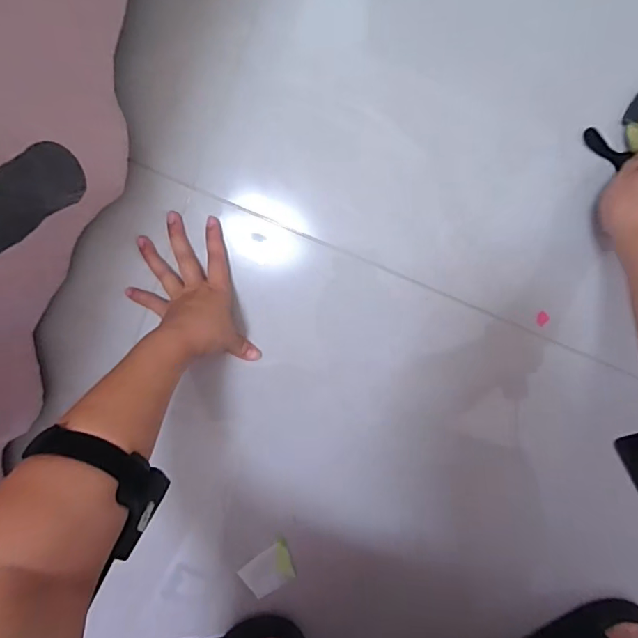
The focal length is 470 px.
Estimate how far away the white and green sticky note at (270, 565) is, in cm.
52.9
